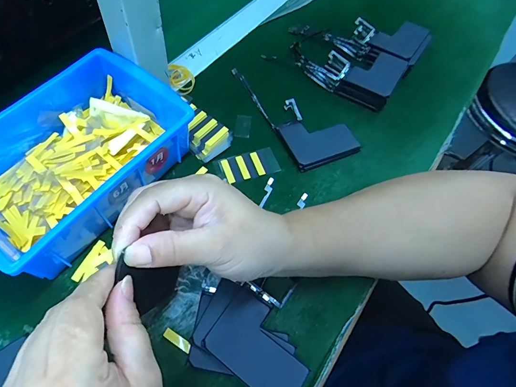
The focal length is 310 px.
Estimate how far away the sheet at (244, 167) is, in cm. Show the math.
Endpoints: (219, 173), (276, 159)
Physical size ~ 6.3 cm
Apparent size = sqrt((276 - 219)**2 + (173 - 159)**2) = 59 px
Distance = focal length * physical size / apparent size = 310 * 6.3 / 59 = 33.1 cm
